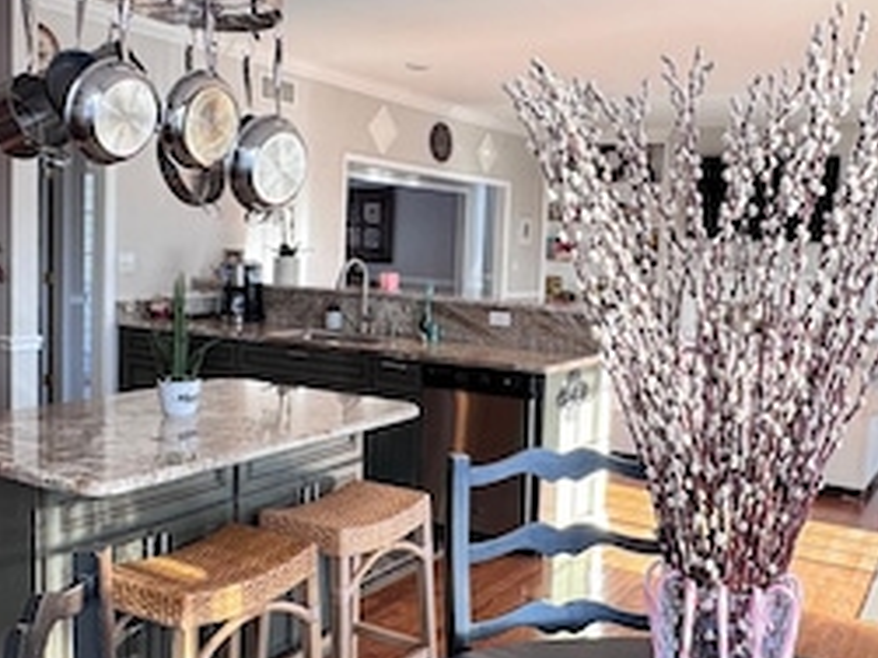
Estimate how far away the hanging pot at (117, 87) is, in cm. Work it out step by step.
Edges: (118, 27), (118, 165)
True size ≈ 33.4 cm
Size in the image = 165 - 27 = 138 px
Focal length ≈ 940 px
Depth = focal length * true size / size in the image = 940 * 33.4 / 138 = 227.5 cm
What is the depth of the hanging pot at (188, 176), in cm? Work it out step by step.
Edges: (155, 157), (226, 184)
True size ≈ 20.9 cm
Size in the image = sqrt((226 - 155)^2 + (184 - 157)^2) = 76 px
Depth = focal length * true size / size in the image = 940 * 20.9 / 76 = 258.5 cm
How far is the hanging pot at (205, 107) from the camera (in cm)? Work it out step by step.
Edges: (214, 38), (182, 203)
True size ≈ 44.2 cm
Size in the image = sqrt((214 - 182)^2 + (203 - 38)^2) = 168 px
Depth = focal length * true size / size in the image = 940 * 44.2 / 168 = 247.3 cm
